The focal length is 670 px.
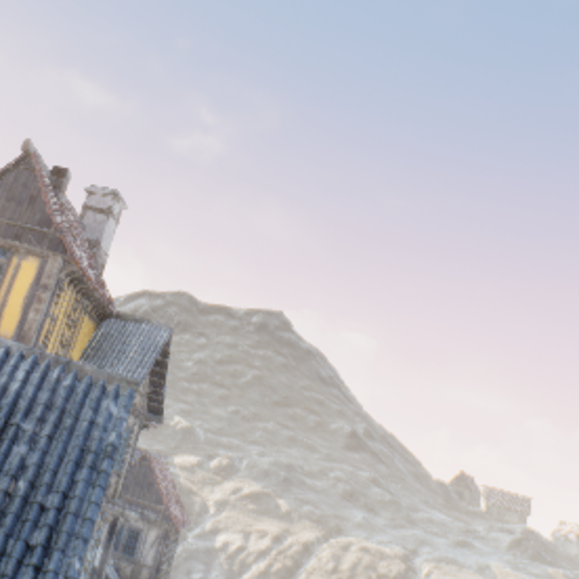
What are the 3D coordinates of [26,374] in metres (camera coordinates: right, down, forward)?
(-3.28, 1.04, 8.08)

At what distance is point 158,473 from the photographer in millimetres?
37305

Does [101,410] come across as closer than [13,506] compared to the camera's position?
No

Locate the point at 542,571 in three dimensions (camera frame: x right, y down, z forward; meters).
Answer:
(26.39, 30.20, 89.54)

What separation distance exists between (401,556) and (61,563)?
76378mm

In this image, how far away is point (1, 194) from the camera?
732 inches

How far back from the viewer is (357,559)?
7358 cm

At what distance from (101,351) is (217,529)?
55144mm

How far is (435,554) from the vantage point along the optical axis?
82.9m

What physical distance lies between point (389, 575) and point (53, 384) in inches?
2730

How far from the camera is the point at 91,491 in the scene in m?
7.35

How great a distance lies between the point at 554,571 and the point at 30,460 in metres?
92.5

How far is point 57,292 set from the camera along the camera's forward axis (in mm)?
18438

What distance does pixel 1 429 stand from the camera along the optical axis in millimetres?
7425

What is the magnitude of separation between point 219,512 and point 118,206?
58.2 metres

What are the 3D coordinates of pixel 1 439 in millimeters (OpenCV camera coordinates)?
(-3246, 1655, 7369)

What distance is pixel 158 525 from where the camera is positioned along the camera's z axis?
118 feet

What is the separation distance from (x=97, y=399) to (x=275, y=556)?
67.4 meters

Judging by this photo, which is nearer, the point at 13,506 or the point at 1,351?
the point at 13,506

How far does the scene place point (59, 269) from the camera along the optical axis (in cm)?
1820
